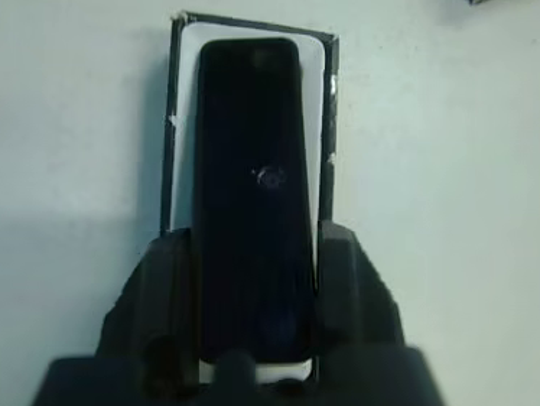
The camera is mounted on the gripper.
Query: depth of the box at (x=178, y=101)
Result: about 5.0 inches
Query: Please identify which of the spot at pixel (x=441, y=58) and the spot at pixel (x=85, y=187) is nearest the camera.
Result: the spot at pixel (x=85, y=187)
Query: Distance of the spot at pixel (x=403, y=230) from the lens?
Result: about 6.4 inches
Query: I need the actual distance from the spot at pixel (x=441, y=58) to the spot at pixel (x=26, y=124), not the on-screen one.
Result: about 5.9 inches
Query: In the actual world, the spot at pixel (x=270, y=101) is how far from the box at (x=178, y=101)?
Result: about 1.1 inches
